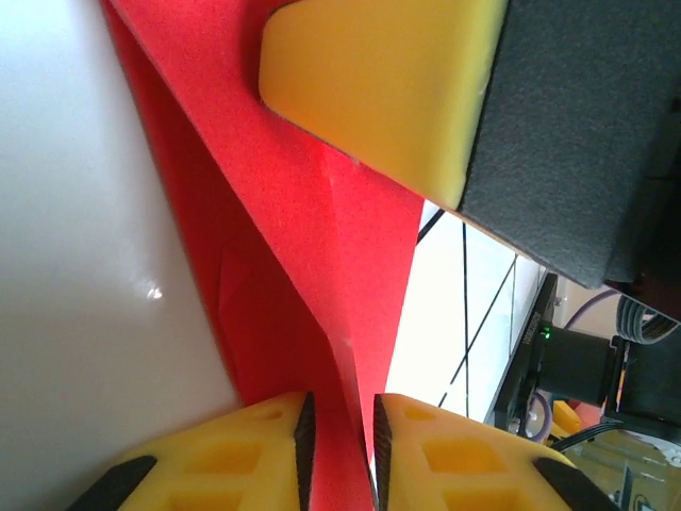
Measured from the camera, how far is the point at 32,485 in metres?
0.058

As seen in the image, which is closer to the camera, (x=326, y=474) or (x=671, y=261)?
(x=671, y=261)

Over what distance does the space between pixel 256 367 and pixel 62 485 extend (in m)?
0.036

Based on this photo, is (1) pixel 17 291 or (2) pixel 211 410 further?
(2) pixel 211 410

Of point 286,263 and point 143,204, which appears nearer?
point 143,204

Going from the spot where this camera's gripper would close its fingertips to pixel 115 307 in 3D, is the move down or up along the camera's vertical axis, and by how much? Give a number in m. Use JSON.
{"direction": "up", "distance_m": 0.027}

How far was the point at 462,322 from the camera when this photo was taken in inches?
8.49

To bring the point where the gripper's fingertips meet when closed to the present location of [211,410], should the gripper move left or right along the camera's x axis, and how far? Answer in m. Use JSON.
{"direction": "left", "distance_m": 0.027}

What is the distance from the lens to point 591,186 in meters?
0.065

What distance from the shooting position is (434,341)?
0.607 ft

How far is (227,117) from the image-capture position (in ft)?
0.231

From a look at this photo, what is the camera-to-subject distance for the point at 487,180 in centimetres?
6.1

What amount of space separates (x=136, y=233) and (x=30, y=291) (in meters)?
0.016

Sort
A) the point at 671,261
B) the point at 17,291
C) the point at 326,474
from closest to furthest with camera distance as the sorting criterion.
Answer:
the point at 17,291 < the point at 671,261 < the point at 326,474

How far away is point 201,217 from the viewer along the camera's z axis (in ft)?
0.238

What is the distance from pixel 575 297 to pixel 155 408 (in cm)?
61.8

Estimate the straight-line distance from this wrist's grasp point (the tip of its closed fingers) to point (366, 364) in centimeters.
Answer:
2.9

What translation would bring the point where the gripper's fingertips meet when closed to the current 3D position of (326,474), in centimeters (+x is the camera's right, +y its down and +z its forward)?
(-0.4, 1.6, 0.4)

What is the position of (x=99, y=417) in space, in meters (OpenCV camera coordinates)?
(-0.037, 0.025, 0.064)

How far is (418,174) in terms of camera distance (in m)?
0.061

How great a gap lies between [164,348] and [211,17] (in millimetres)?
54

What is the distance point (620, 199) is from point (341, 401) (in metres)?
0.065

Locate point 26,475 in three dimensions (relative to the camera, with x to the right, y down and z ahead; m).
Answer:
(-0.043, 0.030, 0.057)

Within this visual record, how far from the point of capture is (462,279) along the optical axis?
0.203 meters

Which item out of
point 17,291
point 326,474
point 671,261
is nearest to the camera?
point 17,291

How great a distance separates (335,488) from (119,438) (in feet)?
0.174

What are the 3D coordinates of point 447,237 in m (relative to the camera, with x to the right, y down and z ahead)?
(0.046, -0.008, 0.176)
